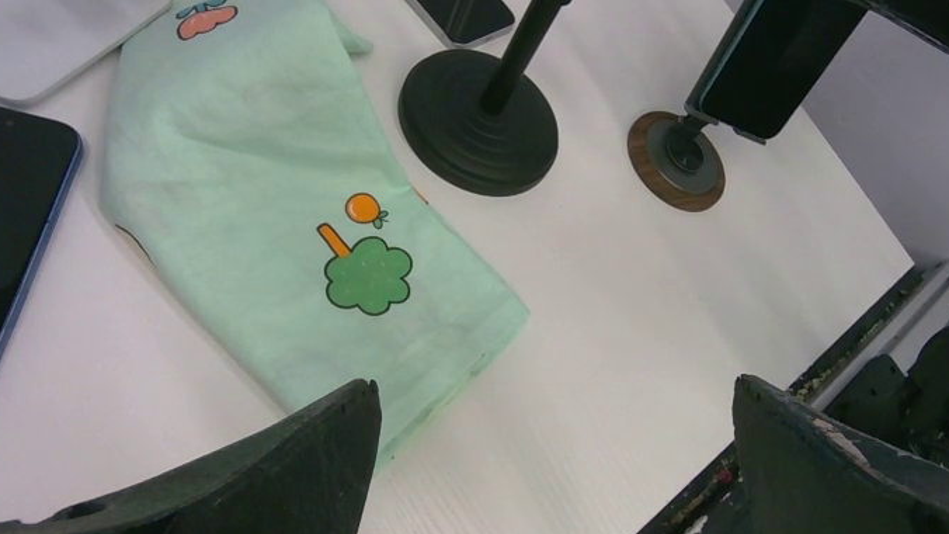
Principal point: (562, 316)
Output the position of the phone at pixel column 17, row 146 minus the position of the fingertips, along camera axes x right, y up, z forward, in cm.
(-25.3, 9.8, 13.2)
